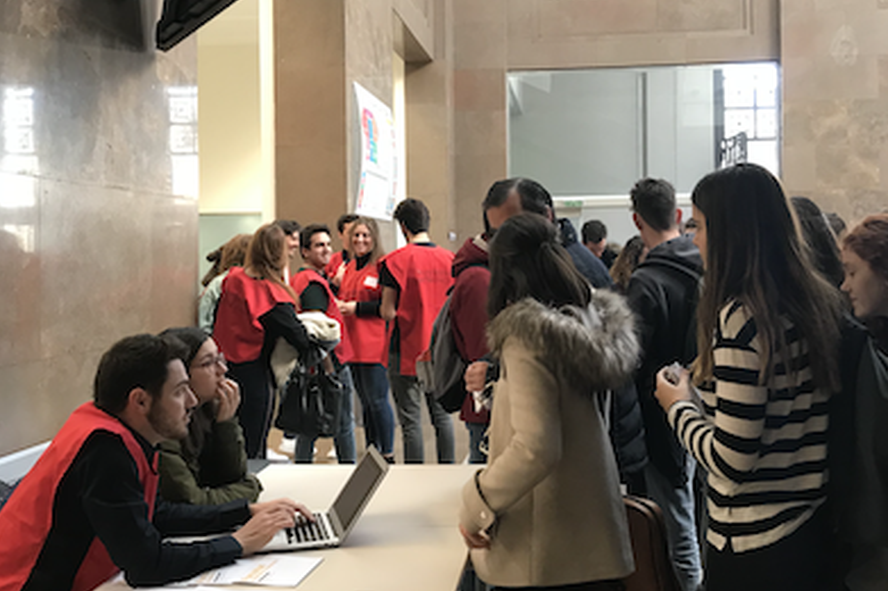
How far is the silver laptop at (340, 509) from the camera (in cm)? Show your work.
Edges: (265, 551), (377, 450)
Physical span ≈ 41.9 cm
Span in pixels = √((377 - 265)² + (551 - 450)²) = 151 px
Focal length ≈ 920 px
Distance = focal length × physical span / span in pixels = 920 × 41.9 / 151 = 255.3 cm
